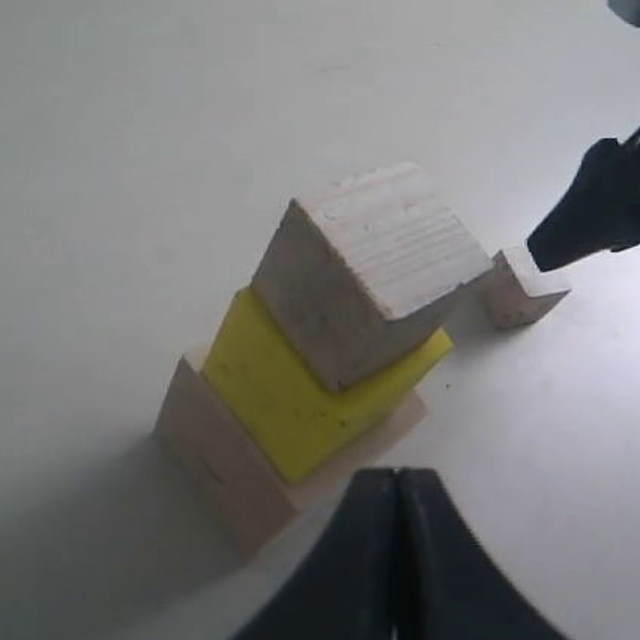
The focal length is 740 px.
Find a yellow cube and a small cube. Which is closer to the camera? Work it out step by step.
Yellow cube: at (299, 421), depth ≈ 26.1 cm
Small cube: at (370, 263), depth ≈ 21.8 cm
Depths: 21.8 < 26.1
Answer: small cube
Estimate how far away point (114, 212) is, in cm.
41.3
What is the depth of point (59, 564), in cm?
31.4
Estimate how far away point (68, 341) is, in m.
0.365
